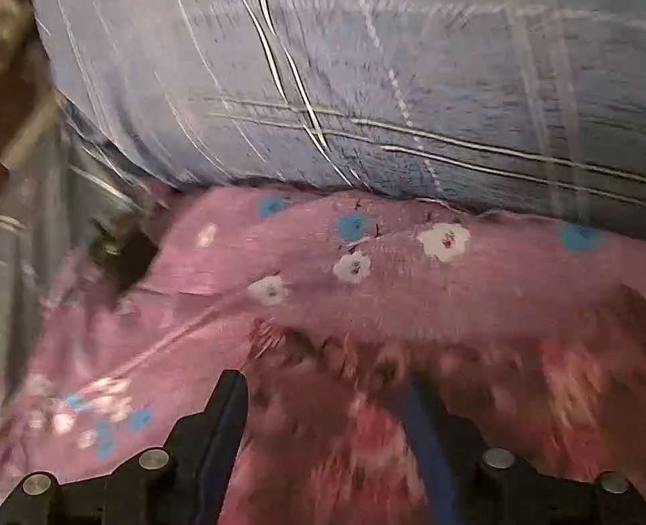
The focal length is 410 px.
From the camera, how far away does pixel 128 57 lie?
0.942 ft

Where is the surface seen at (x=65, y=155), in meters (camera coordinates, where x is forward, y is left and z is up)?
(0.433, 0.326, 0.138)

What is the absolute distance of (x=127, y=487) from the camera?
64 millimetres

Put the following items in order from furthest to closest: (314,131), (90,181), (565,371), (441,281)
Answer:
(90,181)
(314,131)
(441,281)
(565,371)

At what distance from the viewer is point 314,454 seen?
0.15m

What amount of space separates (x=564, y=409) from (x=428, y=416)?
0.216 feet

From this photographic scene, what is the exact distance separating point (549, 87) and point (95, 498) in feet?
0.63

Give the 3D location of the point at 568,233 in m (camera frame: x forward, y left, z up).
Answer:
(0.171, -0.118, 0.014)

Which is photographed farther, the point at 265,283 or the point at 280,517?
the point at 265,283

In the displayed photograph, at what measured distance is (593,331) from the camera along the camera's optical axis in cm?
13.1

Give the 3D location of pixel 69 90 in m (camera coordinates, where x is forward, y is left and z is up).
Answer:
(0.393, 0.305, 0.209)

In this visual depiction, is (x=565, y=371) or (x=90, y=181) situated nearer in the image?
(x=565, y=371)

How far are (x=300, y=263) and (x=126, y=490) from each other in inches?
6.77

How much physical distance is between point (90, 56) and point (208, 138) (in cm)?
17.9

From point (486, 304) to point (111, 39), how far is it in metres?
0.35

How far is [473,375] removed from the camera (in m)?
0.14

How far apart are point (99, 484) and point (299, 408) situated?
107 millimetres

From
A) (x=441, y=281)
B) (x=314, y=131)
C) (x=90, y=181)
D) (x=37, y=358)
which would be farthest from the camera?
(x=90, y=181)

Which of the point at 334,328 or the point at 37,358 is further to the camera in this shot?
the point at 37,358

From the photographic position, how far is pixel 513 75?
0.14 meters

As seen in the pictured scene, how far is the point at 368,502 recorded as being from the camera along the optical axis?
0.427ft

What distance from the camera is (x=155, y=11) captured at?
23.2cm

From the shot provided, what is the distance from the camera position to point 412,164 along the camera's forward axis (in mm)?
206
